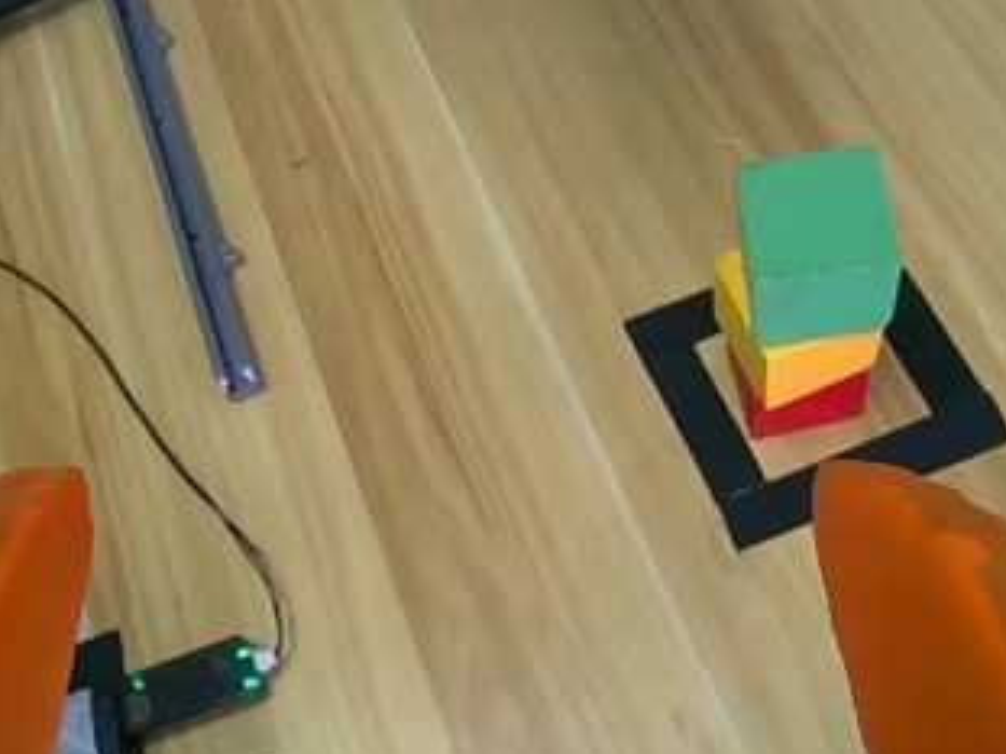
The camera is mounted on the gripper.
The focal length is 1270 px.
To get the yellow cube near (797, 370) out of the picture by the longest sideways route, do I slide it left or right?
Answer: left
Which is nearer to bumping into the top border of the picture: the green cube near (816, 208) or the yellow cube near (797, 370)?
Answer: the green cube
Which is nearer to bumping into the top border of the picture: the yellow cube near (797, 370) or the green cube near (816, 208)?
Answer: the green cube
